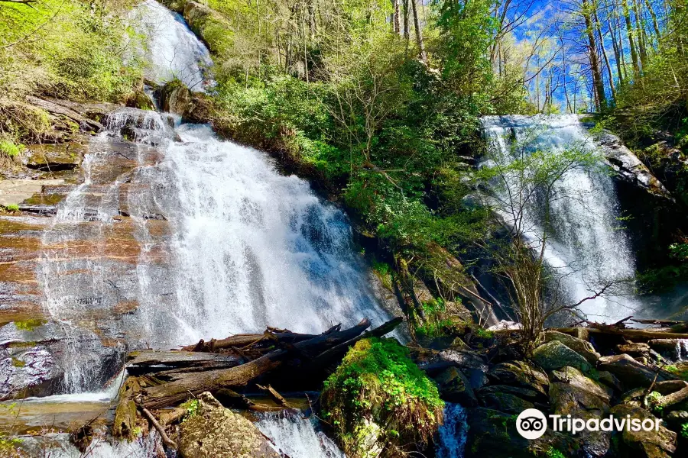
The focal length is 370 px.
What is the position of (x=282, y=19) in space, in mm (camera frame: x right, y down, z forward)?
(-2821, -9619, 17172)

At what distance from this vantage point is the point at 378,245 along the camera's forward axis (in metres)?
11.8

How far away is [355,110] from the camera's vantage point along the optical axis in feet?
46.4

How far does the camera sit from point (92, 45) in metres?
13.3

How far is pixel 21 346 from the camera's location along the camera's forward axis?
16.8 feet

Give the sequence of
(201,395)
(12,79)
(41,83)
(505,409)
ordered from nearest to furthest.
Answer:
1. (201,395)
2. (505,409)
3. (12,79)
4. (41,83)

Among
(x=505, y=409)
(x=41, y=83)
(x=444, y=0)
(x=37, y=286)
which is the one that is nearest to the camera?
(x=505, y=409)

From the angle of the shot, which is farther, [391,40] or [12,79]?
[391,40]

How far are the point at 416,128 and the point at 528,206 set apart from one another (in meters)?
4.88

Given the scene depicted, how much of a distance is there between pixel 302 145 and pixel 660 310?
1228 cm

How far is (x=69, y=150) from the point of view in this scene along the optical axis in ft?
31.9

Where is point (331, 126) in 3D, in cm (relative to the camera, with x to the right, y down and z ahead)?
(-49, -398, 1452)

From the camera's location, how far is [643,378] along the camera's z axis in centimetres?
537

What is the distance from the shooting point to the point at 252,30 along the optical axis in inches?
774

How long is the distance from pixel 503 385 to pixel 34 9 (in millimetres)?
15351

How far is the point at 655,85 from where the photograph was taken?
499 inches

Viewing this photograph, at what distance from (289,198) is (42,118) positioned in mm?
6714

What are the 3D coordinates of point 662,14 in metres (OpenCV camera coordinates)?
(12.16, -8.19, 14.30)

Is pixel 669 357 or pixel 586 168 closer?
pixel 669 357

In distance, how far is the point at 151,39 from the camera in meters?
18.5

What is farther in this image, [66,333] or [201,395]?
[66,333]

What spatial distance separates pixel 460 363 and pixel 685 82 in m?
12.1

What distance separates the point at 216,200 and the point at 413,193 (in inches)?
253
